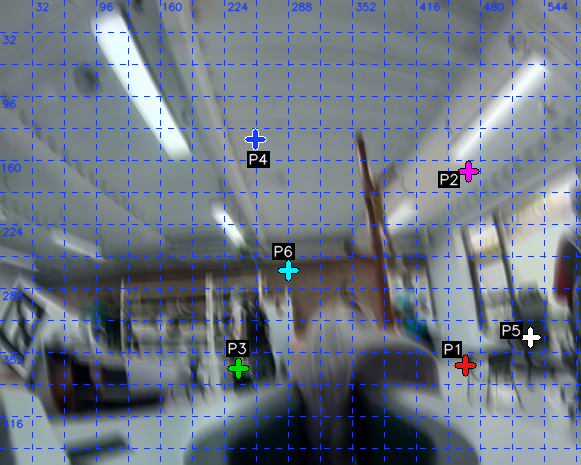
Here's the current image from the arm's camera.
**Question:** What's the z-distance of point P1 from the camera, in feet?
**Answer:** The camera is 8.3 feet from point P1.

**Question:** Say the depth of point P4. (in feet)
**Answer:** Somewhere near 7.7 feet.

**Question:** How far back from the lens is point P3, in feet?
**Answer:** The camera is 6.7 feet from point P3.

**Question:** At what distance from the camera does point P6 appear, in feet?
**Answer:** Looks like 16.0 feet.

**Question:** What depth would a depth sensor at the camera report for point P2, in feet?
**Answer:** The depth is 8.6 feet.

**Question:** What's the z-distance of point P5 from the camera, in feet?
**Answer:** Roughly 5.2 feet.

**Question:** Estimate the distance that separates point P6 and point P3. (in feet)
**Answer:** Approximately 9.6 feet.

